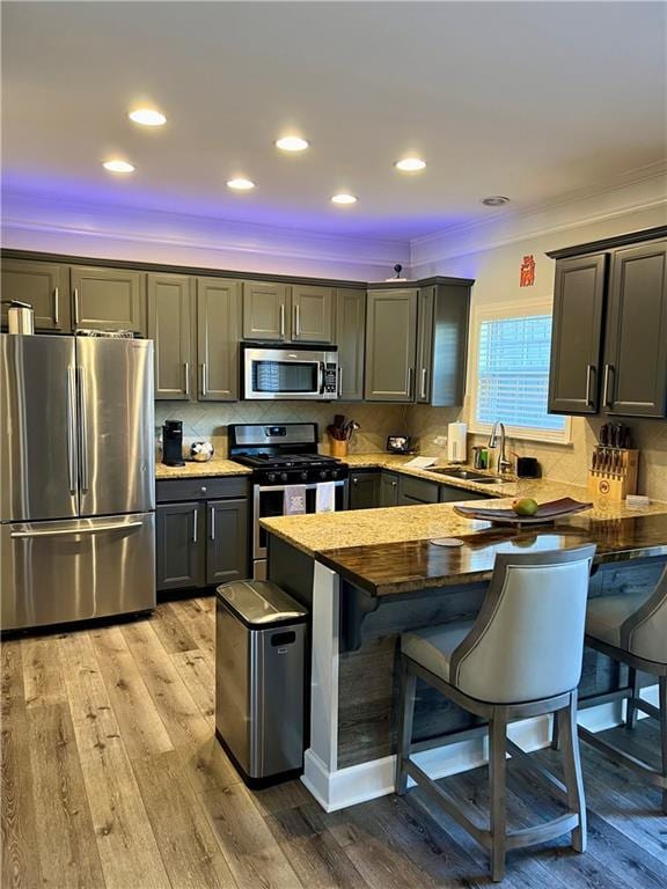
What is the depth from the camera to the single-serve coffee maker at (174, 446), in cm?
483.2
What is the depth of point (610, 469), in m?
3.752
